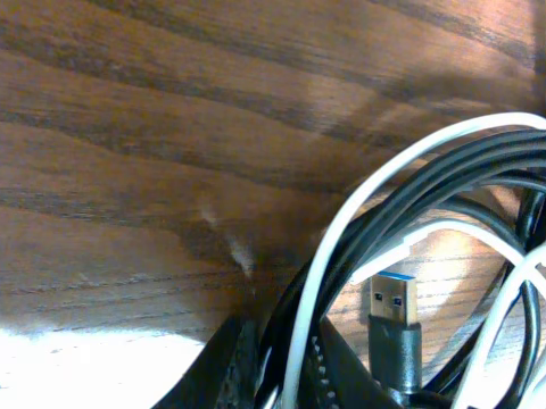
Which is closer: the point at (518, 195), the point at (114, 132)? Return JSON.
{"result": "point at (114, 132)"}
